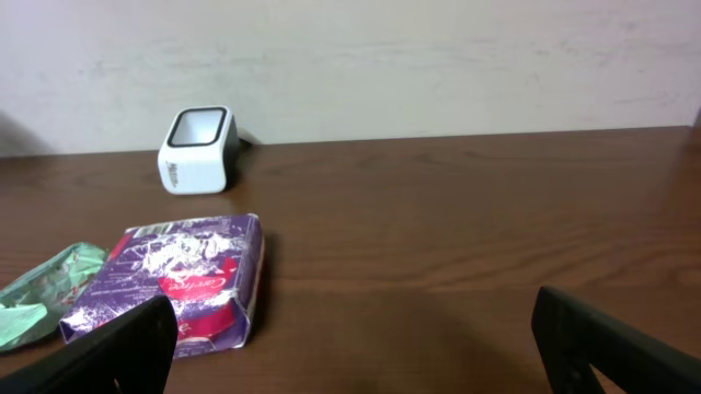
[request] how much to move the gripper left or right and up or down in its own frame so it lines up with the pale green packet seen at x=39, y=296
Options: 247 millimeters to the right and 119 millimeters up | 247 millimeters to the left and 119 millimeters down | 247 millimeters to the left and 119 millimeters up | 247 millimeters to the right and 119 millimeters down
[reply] 247 millimeters to the left and 119 millimeters down
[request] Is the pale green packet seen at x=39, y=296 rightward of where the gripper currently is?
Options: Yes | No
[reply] No
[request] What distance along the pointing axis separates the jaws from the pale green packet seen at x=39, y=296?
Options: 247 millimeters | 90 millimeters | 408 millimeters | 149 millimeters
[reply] 149 millimeters
